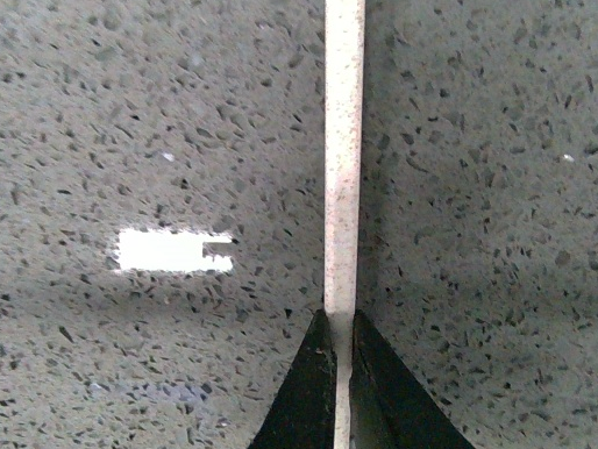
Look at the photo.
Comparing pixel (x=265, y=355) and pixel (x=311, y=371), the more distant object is pixel (x=265, y=355).
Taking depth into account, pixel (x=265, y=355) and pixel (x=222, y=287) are 1.8 centimetres apart.
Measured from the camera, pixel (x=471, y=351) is 10.3 centimetres away.
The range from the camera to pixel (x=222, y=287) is 10.0 centimetres.
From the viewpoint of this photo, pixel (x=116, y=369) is 10.5 centimetres away.
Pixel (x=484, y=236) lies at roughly 9.6 centimetres from the camera.
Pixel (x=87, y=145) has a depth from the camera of 9.3 centimetres.
